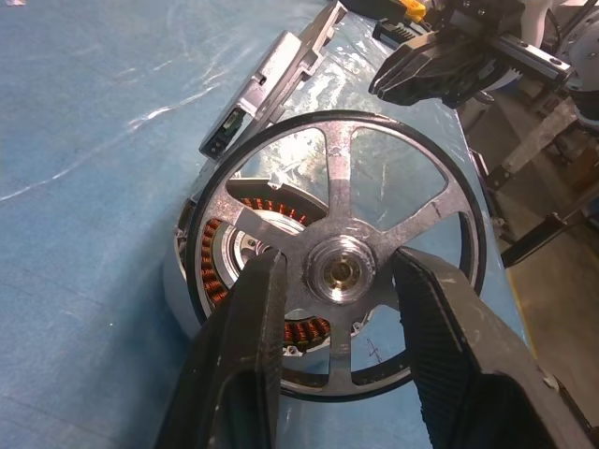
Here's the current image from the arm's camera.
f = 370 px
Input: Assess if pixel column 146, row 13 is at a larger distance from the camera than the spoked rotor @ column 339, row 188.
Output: yes
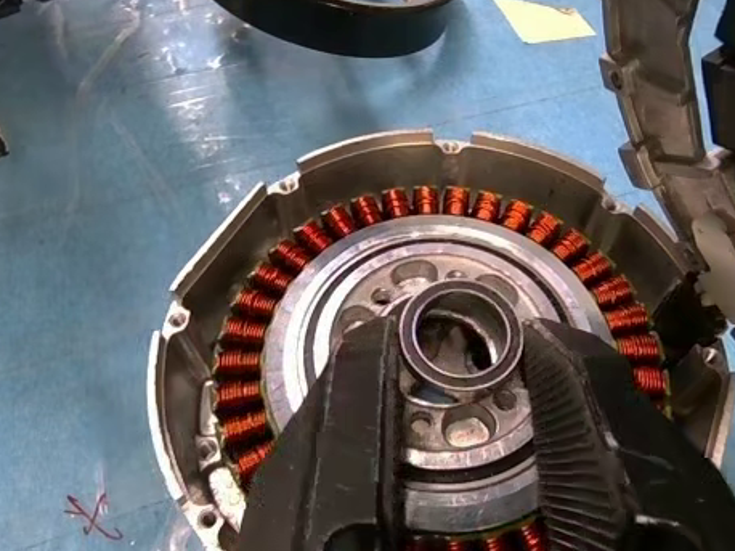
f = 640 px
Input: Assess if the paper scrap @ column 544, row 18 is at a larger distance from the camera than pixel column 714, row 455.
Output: yes
